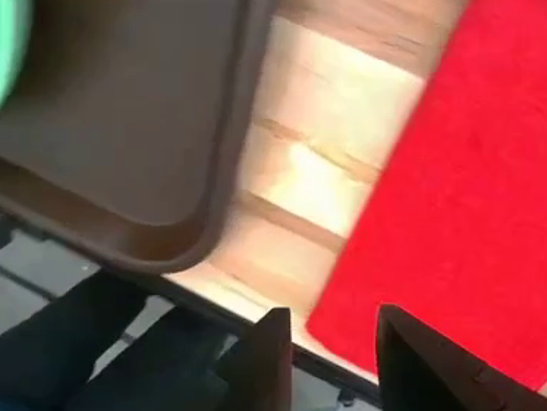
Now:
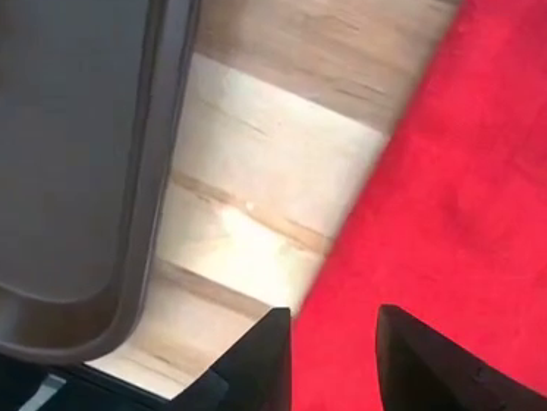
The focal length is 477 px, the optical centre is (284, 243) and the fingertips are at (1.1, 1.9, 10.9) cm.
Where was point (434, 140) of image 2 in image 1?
[462, 83]
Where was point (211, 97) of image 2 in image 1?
[286, 51]
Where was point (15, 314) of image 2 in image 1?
[123, 233]
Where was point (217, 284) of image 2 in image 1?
[285, 210]
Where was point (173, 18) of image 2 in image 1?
out of view
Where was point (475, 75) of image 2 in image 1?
[497, 27]
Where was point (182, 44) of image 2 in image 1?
[266, 9]
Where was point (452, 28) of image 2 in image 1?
out of view
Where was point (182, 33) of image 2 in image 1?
out of view
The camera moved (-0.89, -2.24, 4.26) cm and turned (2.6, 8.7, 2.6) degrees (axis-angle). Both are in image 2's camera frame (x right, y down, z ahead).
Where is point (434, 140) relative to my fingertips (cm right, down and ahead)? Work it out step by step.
Match in image 1: (462, 83)
Lens distortion: small
Corrected for the turn = (462, 83) rotated by (-2.6, -8.7, -2.6) degrees = (375, 107)
Shift in x = 375 - 434 = -59 px
Pixels from centre = 375 - 284 = 91 px
Depth = (focal length * move right - pixels from centre * move ahead) / shift = (477 * (-0.89) - 91 * 4.26) / (-59) = (-424.53 - 387.66) / (-59) = -812.19 / (-59) = 13.8 cm
Right of the camera = (x - centre x) * depth / focal length = (434 - 284) * 13.8 / 477 = 4.3 cm
Down from the camera = (y - centre y) * depth / focal length = (140 - 243) * 13.8 / 477 = -3.0 cm
Offset = (right, down, depth) - fingertips = (4.3, -3.0, 13.8) - (1.1, 1.9, 10.9) = (3.2, -4.9, 2.9) cm
Between the fingers? no
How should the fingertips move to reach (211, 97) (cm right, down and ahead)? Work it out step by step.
Match in image 1: (286, 51)
Lens distortion: small
Corrected for the turn = (286, 51) rotated by (-2.6, -8.7, -2.6) degrees = (205, 75)
Shift in y = 75 - 97 = -22 px
Pixels from centre = 75 - 243 = -168 px
Depth = (focal length * move down - pixels from centre * move ahead) / shift = (477 * (-2.24) - (-168) * 4.26) / (-22) = (-1068.48 - (-715.68)) / (-22) = -352.8 / (-22) = 16.0 cm
Right of the camera = (x - centre x) * depth / focal length = (211 - 284) * 16.0 / 477 = -2.4 cm
Down from the camera = (y - centre y) * depth / focal length = (97 - 243) * 16.0 / 477 = -4.9 cm
Offset = (right, down, depth) - fingertips = (-2.4, -4.9, 16.0) - (1.1, 1.9, 10.9) = (-3.5, -6.8, 5.1) cm
Between the fingers? no
